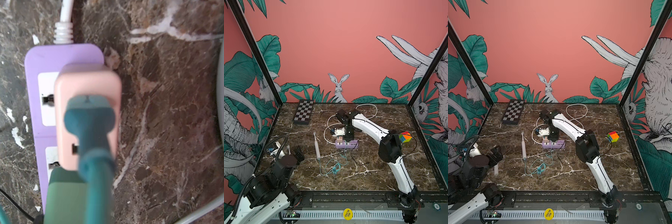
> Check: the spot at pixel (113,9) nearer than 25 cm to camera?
yep
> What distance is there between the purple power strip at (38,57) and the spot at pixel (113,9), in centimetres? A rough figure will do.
About 6 cm apart.
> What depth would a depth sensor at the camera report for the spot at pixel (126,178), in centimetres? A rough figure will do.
Around 18 cm.
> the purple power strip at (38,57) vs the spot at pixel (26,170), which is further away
It would be the spot at pixel (26,170).
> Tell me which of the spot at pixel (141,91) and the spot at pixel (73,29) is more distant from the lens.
I'd go with the spot at pixel (141,91).
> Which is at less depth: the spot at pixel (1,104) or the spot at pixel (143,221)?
That would be the spot at pixel (1,104).
